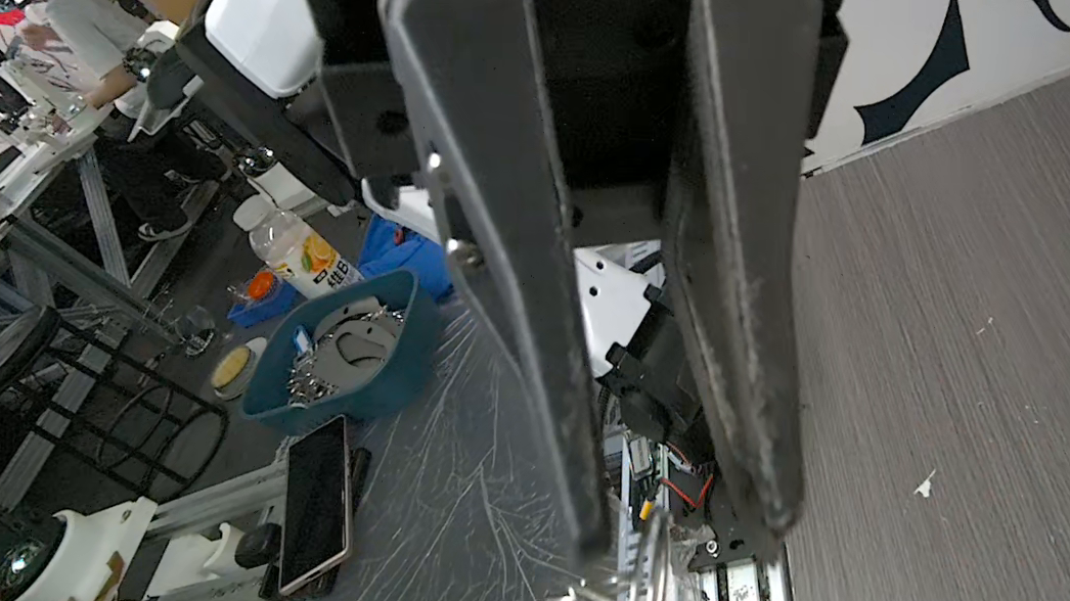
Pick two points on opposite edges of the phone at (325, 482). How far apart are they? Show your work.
Physical size ≈ 16.7 cm
Opposite edges: (315, 594), (332, 421)
Apparent size = √((332 − 315)² + (594 − 421)²) = 174 px
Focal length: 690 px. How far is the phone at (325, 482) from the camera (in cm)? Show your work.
Depth = focal length × physical size ÷ apparent size = 690 × 16.7 ÷ 174 = 66.2 cm
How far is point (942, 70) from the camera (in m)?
0.694
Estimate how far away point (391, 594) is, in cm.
61.3
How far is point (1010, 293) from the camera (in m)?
0.515
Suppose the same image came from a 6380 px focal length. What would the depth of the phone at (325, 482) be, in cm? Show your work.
Depth = focal length × physical size ÷ apparent size = 6380 × 16.7 ÷ 174 = 612.3 cm
